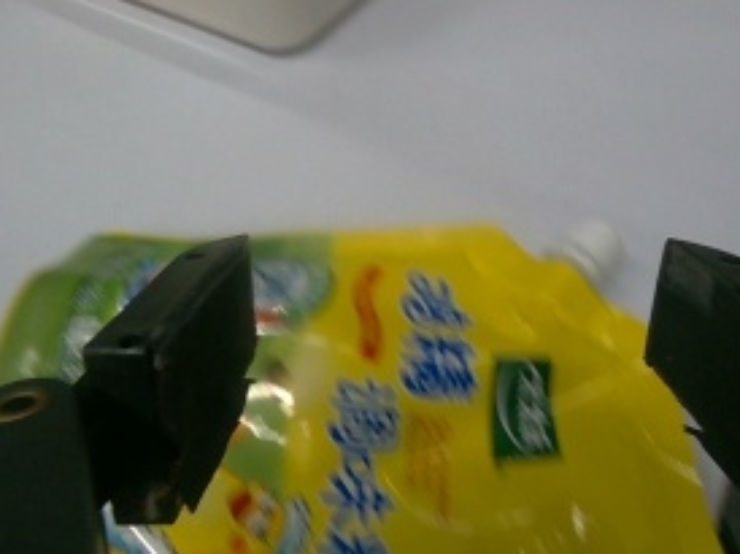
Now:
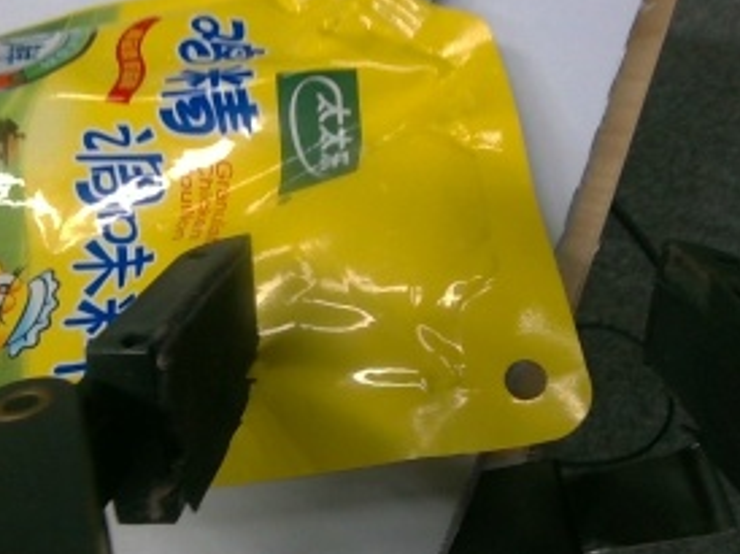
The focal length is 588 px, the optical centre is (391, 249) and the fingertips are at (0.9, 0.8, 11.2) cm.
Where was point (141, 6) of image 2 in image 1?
[353, 242]
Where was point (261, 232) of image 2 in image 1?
[481, 498]
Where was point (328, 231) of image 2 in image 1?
[537, 510]
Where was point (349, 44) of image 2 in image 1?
[545, 333]
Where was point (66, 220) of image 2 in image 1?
[317, 454]
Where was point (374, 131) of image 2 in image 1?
[567, 419]
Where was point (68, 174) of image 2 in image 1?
[323, 416]
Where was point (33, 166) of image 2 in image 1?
[296, 404]
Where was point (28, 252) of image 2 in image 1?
[285, 477]
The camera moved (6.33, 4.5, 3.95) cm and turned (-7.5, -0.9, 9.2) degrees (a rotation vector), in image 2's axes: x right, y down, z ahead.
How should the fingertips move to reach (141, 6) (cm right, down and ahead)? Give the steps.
Same point in image 1: (353, 242)
Lens distortion: small
Corrected for the turn = (353, 242) rotated by (7.5, 0.9, -9.2) degrees = (355, 170)
Parallax in x = 355 - 141 = 214 px
Pixels from centre = 355 - 391 = -36 px
Depth = (focal length * move right - pixels from centre * move ahead) / parallax = (588 * 6.33 - (-36) * 3.95) / 214 = (3722.04 - (-142.2)) / 214 = 3864.24 / 214 = 18.1 cm
Right of the camera = (x - centre x) * depth / focal length = (141 - 391) * 18.1 / 588 = -7.7 cm
Down from the camera = (y - centre y) * depth / focal length = (6 - 249) * 18.1 / 588 = -7.5 cm
Offset = (right, down, depth) - fingertips = (-7.7, -7.5, 18.1) - (0.9, 0.8, 11.2) = (-8.6, -8.3, 6.9) cm
Is that point where the fingertips would close? no
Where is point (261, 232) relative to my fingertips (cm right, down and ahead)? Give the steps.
Same point in image 1: (481, 498)
Lens distortion: small
Corrected for the turn = (481, 498) rotated by (7.5, 0.9, -9.2) degrees = (518, 395)
Parallax in x = 518 - 261 = 257 px
Pixels from centre = 518 - 391 = 127 px
Depth = (focal length * move right - pixels from centre * move ahead) / parallax = (588 * 6.33 - 127 * 3.95) / 257 = (3722.04 - 501.65) / 257 = 3220.39 / 257 = 12.5 cm
Right of the camera = (x - centre x) * depth / focal length = (261 - 391) * 12.5 / 588 = -2.8 cm
Down from the camera = (y - centre y) * depth / focal length = (232 - 249) * 12.5 / 588 = -0.4 cm
Offset = (right, down, depth) - fingertips = (-2.8, -0.4, 12.5) - (0.9, 0.8, 11.2) = (-3.7, -1.2, 1.3) cm
Is that point where the fingertips would close? no
